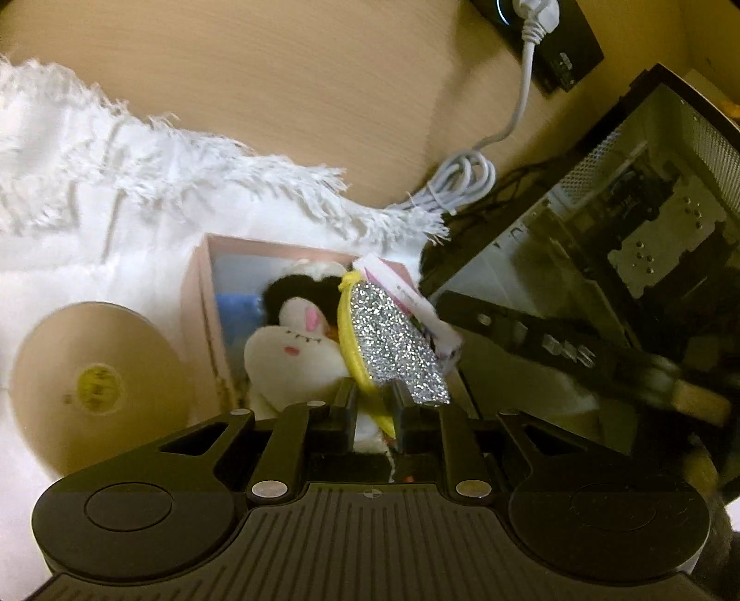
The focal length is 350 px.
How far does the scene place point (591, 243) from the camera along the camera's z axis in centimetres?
29.7

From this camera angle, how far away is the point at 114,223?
186mm

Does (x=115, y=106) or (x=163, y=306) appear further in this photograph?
(x=163, y=306)

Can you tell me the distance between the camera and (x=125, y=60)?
0.466 ft

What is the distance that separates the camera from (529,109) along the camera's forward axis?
1.002 feet

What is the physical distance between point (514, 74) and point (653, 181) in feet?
0.551

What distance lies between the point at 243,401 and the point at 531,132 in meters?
0.390

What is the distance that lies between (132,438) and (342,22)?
0.902 feet

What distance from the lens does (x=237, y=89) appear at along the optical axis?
0.207 meters

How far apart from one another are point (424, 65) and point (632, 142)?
8.46 inches

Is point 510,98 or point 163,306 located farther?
point 510,98

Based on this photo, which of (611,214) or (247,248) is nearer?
(247,248)

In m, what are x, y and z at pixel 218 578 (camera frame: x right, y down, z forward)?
(-0.023, 0.040, 0.035)

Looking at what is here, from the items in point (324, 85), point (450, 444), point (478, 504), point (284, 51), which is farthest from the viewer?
point (324, 85)

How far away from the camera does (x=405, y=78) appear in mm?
248

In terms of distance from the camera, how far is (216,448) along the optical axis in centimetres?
7.1

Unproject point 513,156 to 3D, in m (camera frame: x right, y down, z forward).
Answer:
(0.162, -0.175, 0.361)

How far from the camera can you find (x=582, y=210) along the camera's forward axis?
1.022ft

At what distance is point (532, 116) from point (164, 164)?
0.358 meters

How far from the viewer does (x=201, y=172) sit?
0.723 ft

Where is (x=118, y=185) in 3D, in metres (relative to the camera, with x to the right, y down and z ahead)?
(-0.169, -0.079, 0.173)

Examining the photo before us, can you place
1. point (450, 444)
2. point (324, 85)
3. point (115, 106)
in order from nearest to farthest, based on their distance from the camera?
point (450, 444), point (115, 106), point (324, 85)

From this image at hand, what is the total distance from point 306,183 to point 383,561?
0.945ft
